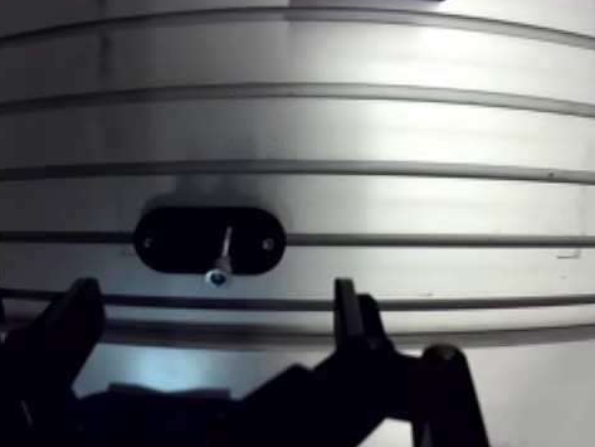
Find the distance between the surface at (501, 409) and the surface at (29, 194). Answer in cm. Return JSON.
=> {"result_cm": 41.6}
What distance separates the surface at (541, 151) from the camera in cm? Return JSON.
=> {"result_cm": 30.4}
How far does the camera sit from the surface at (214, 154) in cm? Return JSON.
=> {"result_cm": 31.0}
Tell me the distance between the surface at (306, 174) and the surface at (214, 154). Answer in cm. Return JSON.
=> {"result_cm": 6.1}
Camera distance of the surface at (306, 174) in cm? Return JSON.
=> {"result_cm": 31.4}
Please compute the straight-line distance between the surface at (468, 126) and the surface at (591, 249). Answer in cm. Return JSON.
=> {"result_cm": 14.6}
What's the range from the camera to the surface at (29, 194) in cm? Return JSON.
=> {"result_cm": 32.1}
